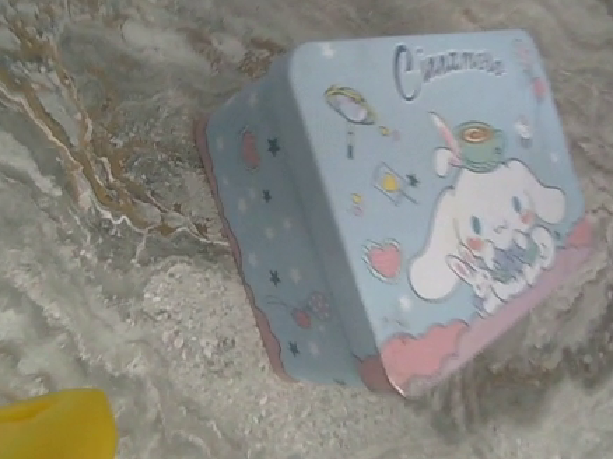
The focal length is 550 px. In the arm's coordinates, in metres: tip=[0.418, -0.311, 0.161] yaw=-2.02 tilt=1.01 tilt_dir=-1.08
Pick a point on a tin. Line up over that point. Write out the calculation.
Tin: at (403, 213)
Where the gripper would land: (103, 403)
Gap right in the picture ≈ 0.070 m
Gap up in the picture ≈ 0.066 m
Picture right, in the arm's axes = (cos(yaw), sin(yaw)) = (cos(-2.02), sin(-2.02)) = (-0.434, -0.901)
Picture up, in the arm's axes = (-sin(yaw), cos(yaw)) = (0.901, -0.434)
Move = gap right · picture right + gap up · picture up = 0.070 · (-0.434, -0.901) + 0.066 · (0.901, -0.434) = (0.029, -0.092) m
Target = tip + move = (0.418, -0.311) + (0.029, -0.092) = (0.447, -0.403) m
Length of the move = √(0.029² + (-0.092)²) = 0.096 m
Lined up to begin with (within 0.02 m)? 0.096 ≥ 0.02, so no
